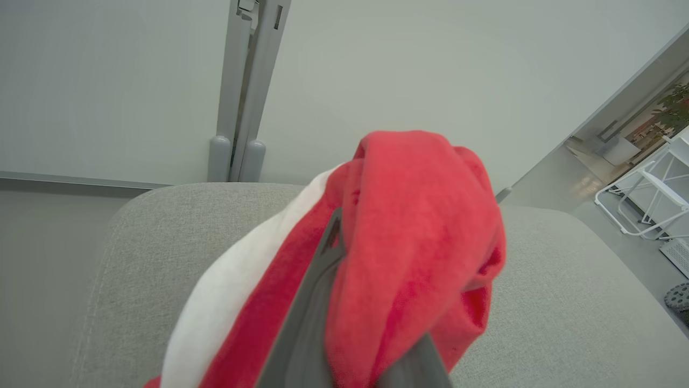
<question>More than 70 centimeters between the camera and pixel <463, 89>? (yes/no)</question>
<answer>no</answer>
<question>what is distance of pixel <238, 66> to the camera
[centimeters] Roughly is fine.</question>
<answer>40</answer>
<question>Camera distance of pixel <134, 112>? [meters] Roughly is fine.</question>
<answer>0.42</answer>
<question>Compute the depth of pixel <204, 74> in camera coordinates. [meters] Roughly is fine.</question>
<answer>0.40</answer>
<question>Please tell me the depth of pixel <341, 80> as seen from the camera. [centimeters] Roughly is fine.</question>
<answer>44</answer>
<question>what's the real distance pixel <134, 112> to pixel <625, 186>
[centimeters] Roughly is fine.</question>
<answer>317</answer>
